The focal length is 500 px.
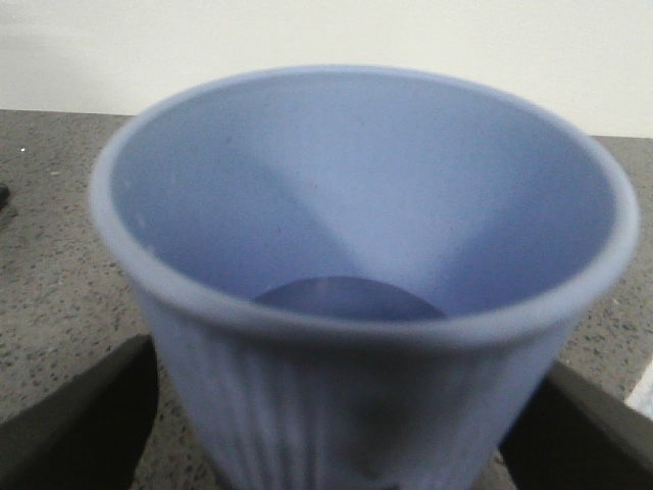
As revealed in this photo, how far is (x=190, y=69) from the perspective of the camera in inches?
12.97

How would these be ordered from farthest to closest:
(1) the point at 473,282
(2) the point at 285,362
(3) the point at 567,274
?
(1) the point at 473,282 → (3) the point at 567,274 → (2) the point at 285,362

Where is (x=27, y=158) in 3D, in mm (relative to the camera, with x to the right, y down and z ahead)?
(-181, -45, 301)

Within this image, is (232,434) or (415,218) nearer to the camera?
(232,434)

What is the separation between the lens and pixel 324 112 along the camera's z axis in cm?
11.4

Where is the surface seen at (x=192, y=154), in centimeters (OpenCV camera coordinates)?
(-2.7, -1.6, 9.8)

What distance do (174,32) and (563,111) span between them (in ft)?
0.85

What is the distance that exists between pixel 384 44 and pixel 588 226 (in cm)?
26.4

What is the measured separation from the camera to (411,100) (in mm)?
113

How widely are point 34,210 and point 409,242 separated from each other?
222mm

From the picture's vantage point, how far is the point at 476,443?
74 millimetres

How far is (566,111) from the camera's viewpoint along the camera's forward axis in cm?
33.6

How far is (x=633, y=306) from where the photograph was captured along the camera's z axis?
21.7 centimetres

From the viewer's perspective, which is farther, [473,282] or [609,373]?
[609,373]

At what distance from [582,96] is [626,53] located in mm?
34

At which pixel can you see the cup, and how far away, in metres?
(357, 204), 0.123 metres

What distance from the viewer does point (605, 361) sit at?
19.1cm

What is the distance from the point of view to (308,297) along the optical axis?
0.13 metres
